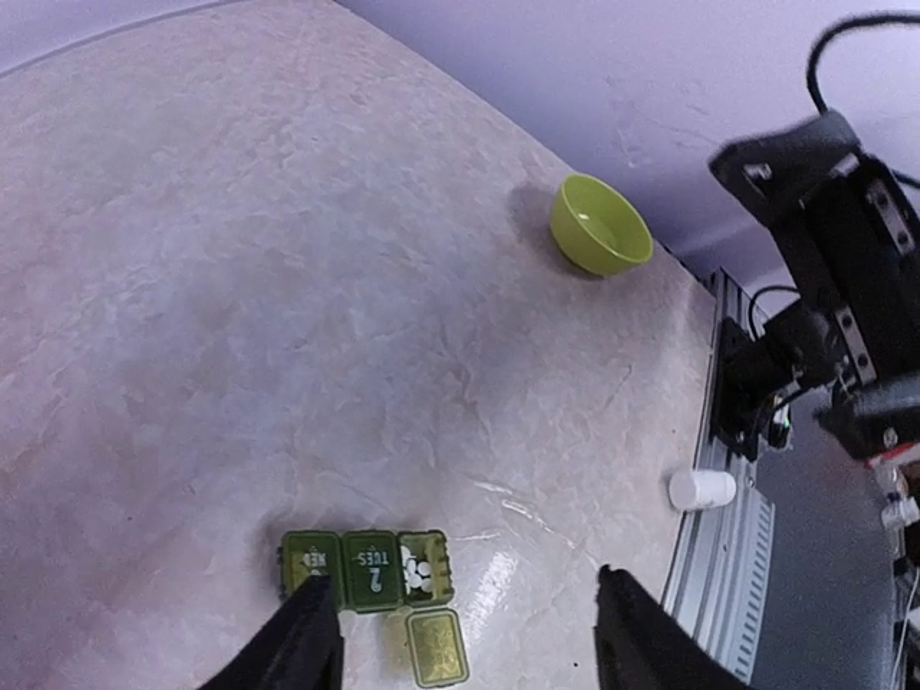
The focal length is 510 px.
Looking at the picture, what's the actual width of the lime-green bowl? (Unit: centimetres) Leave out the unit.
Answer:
9.7
